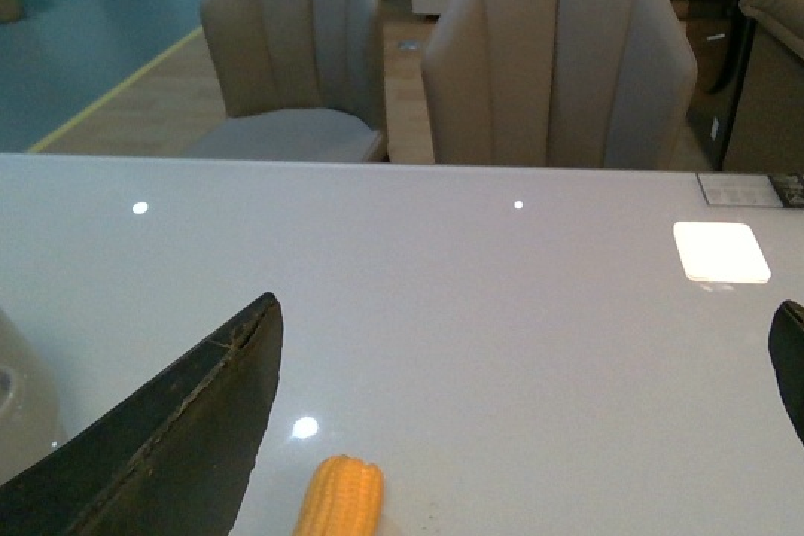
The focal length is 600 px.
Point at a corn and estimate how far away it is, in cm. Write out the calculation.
Location: (340, 499)
Opposite edges: (305, 495), (383, 495)
Apparent size = 383 − 305 = 78 px
True size ≈ 5.0 cm
Distance from the camera = focal length × true size ÷ apparent size = 600 × 5.0 ÷ 78 = 38.5 cm
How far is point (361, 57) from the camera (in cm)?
120.7
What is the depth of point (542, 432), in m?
0.477
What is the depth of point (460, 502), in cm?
42.2
